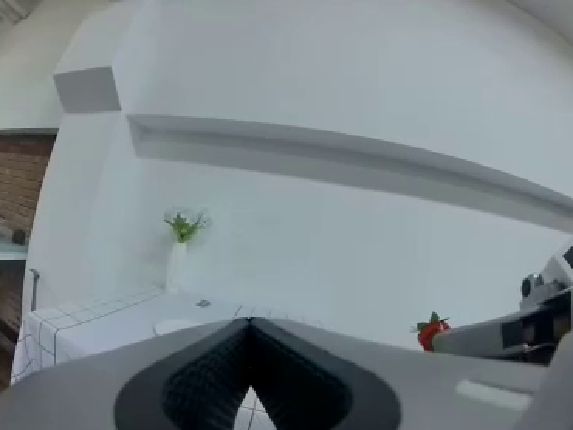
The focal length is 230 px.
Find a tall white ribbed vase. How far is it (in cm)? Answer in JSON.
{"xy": [178, 257], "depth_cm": 89.5}
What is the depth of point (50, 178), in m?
0.935
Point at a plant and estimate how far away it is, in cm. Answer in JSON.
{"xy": [185, 221], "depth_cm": 86.8}
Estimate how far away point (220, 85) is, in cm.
94.2
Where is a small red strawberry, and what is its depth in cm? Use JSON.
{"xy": [429, 328], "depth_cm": 17.4}
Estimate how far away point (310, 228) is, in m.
0.974
